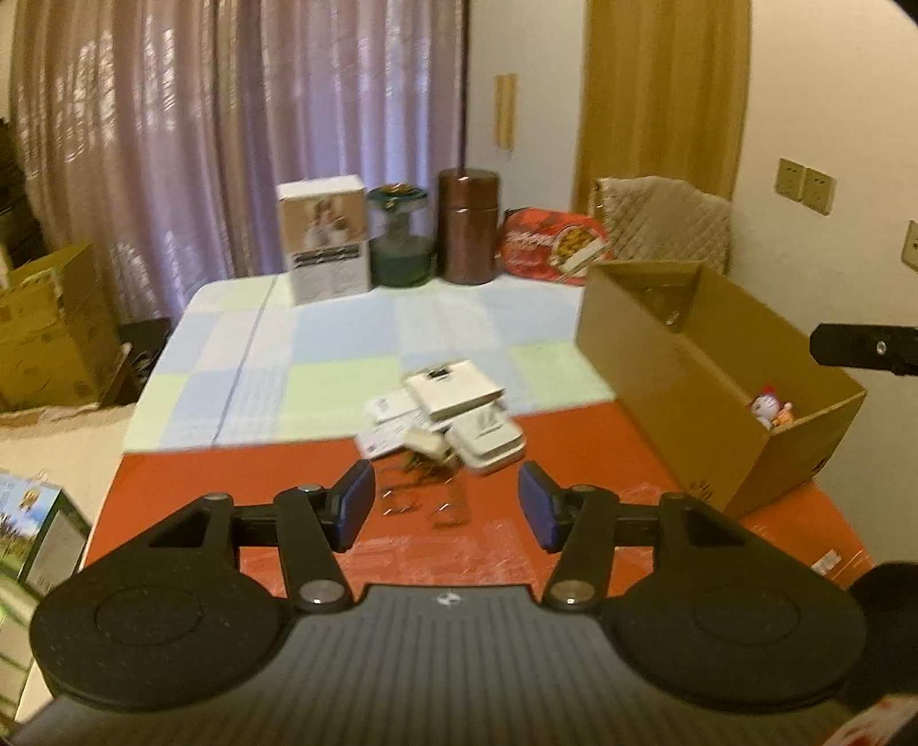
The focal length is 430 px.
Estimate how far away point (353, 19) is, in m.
1.084
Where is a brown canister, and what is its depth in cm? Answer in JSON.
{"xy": [470, 193], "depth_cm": 65.8}
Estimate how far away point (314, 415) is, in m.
0.463
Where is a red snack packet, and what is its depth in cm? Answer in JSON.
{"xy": [543, 244], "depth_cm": 73.9}
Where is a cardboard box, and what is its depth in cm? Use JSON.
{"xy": [323, 213], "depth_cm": 60.1}
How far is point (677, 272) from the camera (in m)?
0.549
